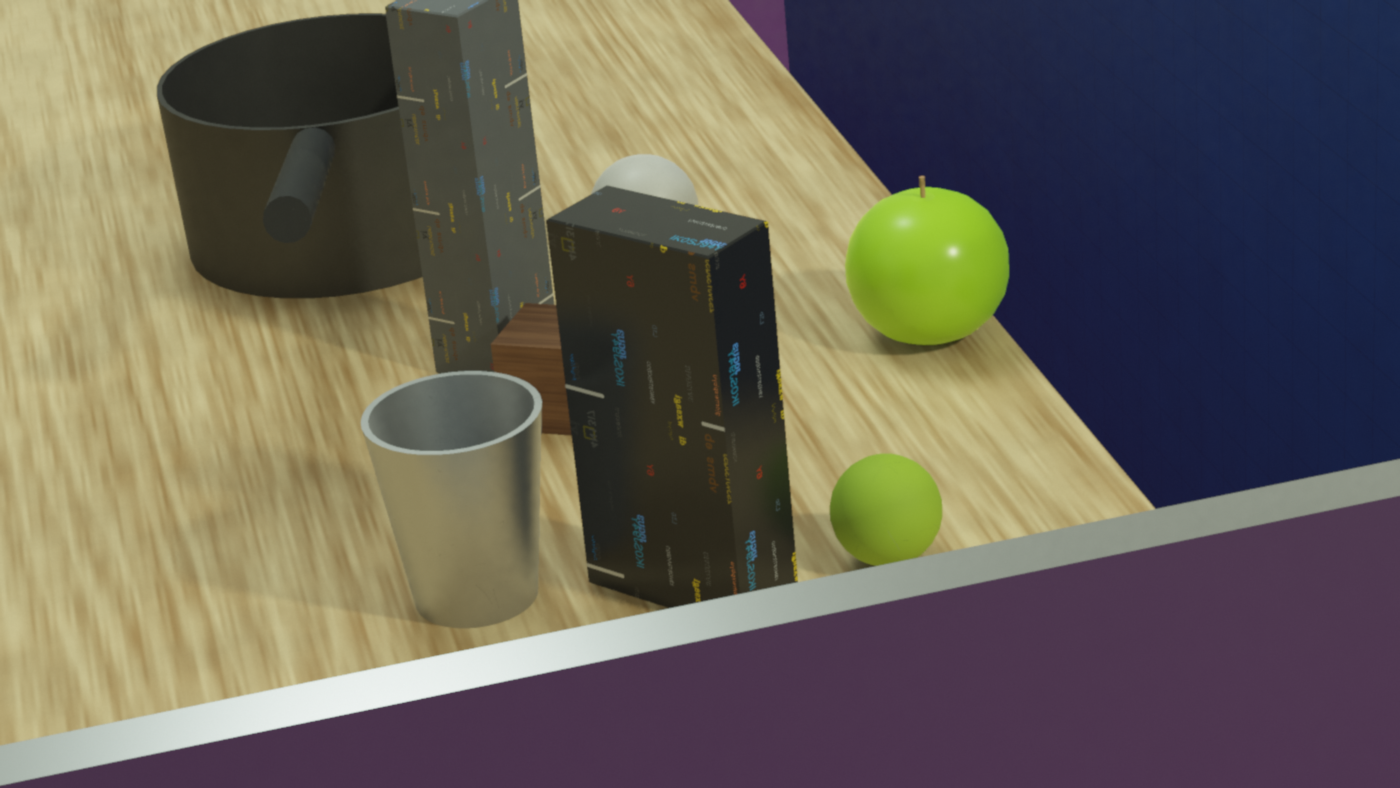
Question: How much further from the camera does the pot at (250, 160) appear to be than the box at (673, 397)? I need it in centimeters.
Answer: 33 cm

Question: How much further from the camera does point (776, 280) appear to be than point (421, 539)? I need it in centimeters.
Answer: 30 cm

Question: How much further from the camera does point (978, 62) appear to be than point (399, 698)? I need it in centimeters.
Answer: 169 cm

